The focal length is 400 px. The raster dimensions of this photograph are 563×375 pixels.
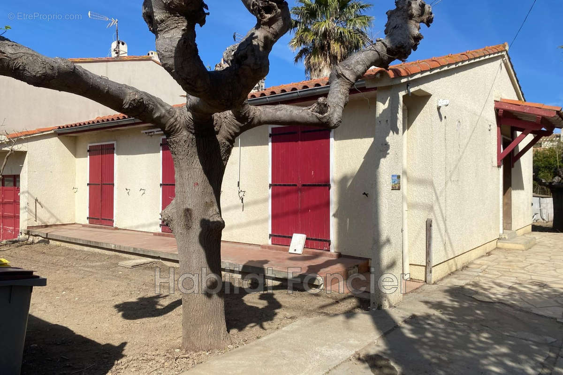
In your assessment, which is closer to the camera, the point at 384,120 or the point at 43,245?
the point at 384,120

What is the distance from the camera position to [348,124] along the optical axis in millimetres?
6836

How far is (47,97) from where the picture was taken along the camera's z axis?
13.4 m

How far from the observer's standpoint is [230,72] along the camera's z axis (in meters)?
2.73

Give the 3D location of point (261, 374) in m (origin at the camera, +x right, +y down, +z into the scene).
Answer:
(-0.16, 1.50, 3.21)

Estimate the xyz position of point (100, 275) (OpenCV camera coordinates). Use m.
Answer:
(-3.30, 1.60, 7.31)

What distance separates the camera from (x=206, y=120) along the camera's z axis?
3.54 metres

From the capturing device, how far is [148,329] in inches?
177

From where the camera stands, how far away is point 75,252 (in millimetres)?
9555

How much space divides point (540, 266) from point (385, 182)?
4373mm

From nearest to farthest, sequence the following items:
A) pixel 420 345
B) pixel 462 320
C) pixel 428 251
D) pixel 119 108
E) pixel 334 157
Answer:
pixel 119 108
pixel 420 345
pixel 462 320
pixel 428 251
pixel 334 157

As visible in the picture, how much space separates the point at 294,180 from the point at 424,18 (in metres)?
3.44

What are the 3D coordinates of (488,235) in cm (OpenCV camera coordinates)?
(437, 101, 846)

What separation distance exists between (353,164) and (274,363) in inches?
160

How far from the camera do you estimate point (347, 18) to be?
48.9 ft

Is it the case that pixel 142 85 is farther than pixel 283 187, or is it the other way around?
pixel 142 85

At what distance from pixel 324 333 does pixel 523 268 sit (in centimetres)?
486

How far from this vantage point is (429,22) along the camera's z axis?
5.30m

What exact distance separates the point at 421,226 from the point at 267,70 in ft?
14.3

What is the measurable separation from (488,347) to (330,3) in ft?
45.2

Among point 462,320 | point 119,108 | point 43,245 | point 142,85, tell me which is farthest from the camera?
point 142,85

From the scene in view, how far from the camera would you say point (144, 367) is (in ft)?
11.5

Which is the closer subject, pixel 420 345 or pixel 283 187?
pixel 420 345
